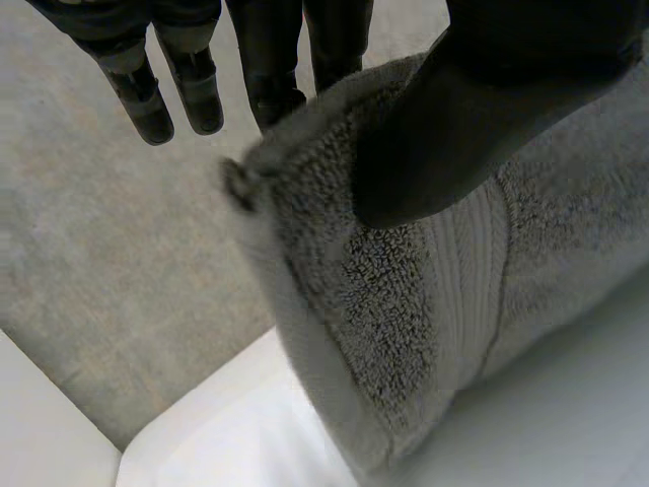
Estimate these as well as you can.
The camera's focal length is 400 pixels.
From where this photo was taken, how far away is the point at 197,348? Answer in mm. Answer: 665 mm
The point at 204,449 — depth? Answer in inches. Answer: 18.1 in
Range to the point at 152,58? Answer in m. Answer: 0.602 m
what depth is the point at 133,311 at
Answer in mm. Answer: 627 mm
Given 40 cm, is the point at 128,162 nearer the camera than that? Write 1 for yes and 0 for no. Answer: 0
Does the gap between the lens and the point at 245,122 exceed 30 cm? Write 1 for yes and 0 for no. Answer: 1
